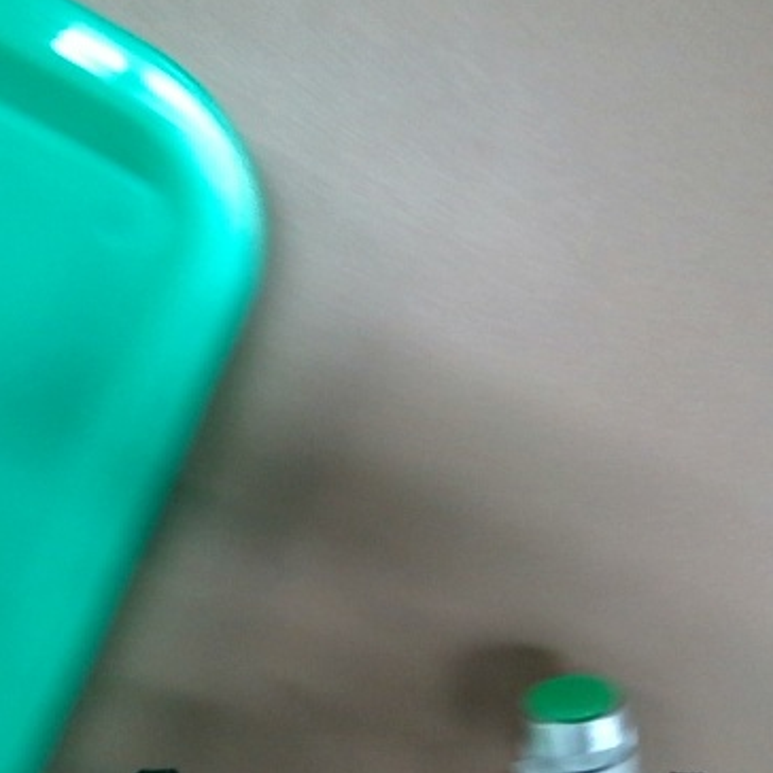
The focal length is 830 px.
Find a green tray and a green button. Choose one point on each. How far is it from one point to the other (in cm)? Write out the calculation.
Green tray: at (30, 215), depth ≈ 19.5 cm
Green button: at (563, 699), depth ≈ 23.3 cm
Difference across the image ≈ 18.1 cm
Depth difference = 23.3 - 19.5 = 3.8 cm
Distance = sqrt(difference across the image^2 + depth difference^2) = sqrt(18.1^2 + 3.8^2) = 18.5 cm
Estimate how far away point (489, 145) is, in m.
0.205
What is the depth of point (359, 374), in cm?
21.3
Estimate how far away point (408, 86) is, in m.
0.199
